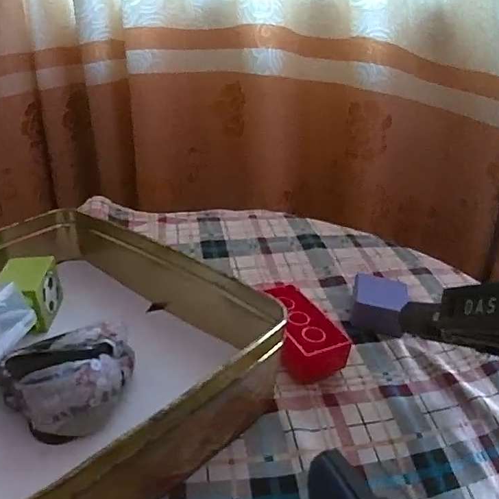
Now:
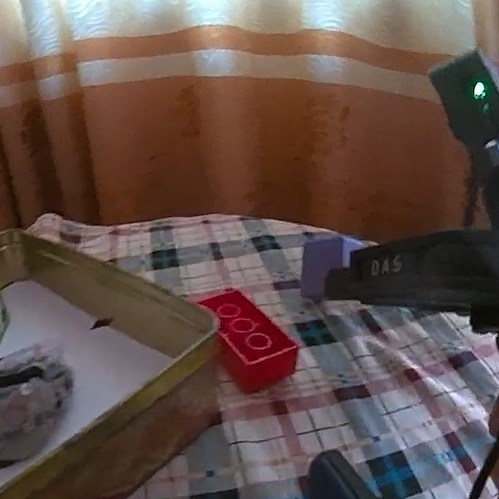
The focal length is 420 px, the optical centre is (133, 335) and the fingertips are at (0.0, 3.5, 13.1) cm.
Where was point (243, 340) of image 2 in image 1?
[300, 332]
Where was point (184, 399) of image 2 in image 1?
[250, 386]
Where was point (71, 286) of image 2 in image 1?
[126, 268]
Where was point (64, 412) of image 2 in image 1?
[125, 391]
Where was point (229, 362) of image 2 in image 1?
[285, 353]
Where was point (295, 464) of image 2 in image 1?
[347, 454]
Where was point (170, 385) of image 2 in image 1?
[240, 372]
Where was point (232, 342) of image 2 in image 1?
[289, 333]
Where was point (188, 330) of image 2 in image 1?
[254, 320]
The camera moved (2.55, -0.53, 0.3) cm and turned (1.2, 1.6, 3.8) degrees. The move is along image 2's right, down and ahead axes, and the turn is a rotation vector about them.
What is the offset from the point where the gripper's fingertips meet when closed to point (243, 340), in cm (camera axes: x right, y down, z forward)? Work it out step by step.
Match in image 1: (300, 332)
Lens distortion: too large to triangulate
Estimated depth ≈ 21.2 cm
Right of the camera ≈ 5.7 cm
Down from the camera ≈ 0.3 cm
From the fingertips = (right, down, depth) − fingertips = (5.7, 0.3, 21.2) − (0.0, 3.5, 13.1) = (5.7, -3.2, 8.1) cm
If I closed now, would that point be between the fingertips? no
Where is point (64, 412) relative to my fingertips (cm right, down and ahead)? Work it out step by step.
Match in image 1: (125, 391)
Lens distortion: small
Corrected for the turn = (125, 391) rotated by (-1.2, -1.6, -3.8) degrees = (117, 401)
Parallax in x = 117 − 64 = 53 px
Pixels from centre = 117 − 133 = -16 px
Depth = (focal length × move right − pixels from centre × move ahead) ÷ parallax = (420 × 2.55 − (-16) × 0.3) ÷ 53 = (1071 − (-4.8)) ÷ 53 = 1075.8 ÷ 53 = 20.3 cm
Right of the camera = (x − centre x) × depth ÷ focal length = (64 − 133) × 20.3 ÷ 420 = -3.3 cm
Down from the camera = (y − centre y) × depth ÷ focal length = (412 − 335) × 20.3 ÷ 420 = 3.7 cm
From the fingertips = (right, down, depth) − fingertips = (-3.3, 3.7, 20.3) − (0.0, 3.5, 13.1) = (-3.3, 0.2, 7.2) cm
If I closed now, would that point be between the fingertips? no
